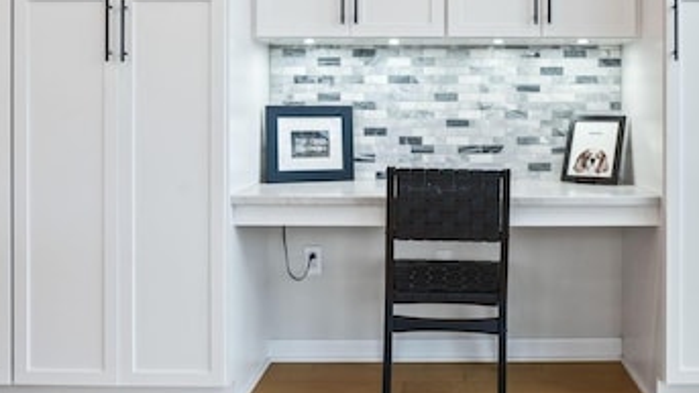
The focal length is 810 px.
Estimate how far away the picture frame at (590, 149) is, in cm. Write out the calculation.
Edge pixels: (594, 114), (594, 184)
Actual span ≈ 28.0 cm
Apparent span = 184 - 114 = 70 px
Distance from the camera = focal length · actual span / apparent span = 810 · 28.0 / 70 = 324.0 cm
